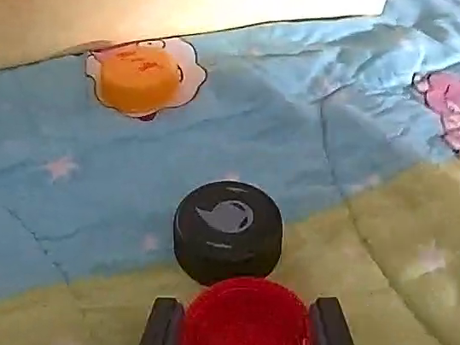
Prompt: Taking the black cap at <229, 239> as the fixed target, in which direction, right or left, must the shallow box tray at <101, 17> travel within the frame?
Response: Right.

Prompt: Moving the orange cap at <138, 82> toward the black cap at <229, 239>: is that a move to the left or to the right in this view?
Response: Right.

Prompt: Measured from the camera, is the shallow box tray at <101, 17> farther or closer than the black cap at <229, 239>?
Response: Farther.

Prompt: To head to the shallow box tray at <101, 17>, should the orange cap at <138, 82> move down or up in the image?
Response: Up.

Prompt: Image question: is the black cap at <229, 239> up or down from the orange cap at <138, 82>?
Response: Down.

Prompt: The gripper's maximum opening is 0.6 inches. Is the orange cap at <138, 82> too wide to go between the fingers? (Y/N)
Response: Y.

